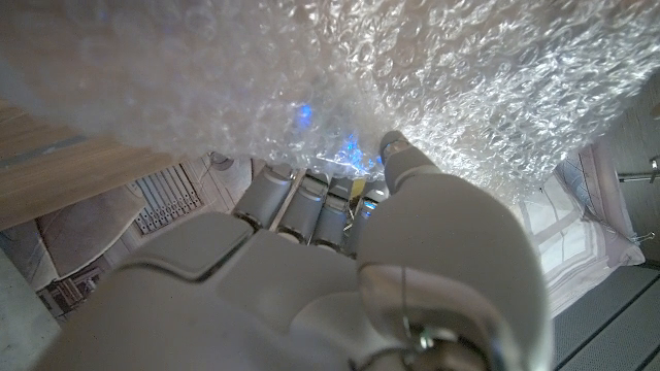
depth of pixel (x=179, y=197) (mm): 492
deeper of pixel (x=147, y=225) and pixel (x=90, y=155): pixel (x=147, y=225)
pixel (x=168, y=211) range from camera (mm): 488
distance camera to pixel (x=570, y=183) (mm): 706
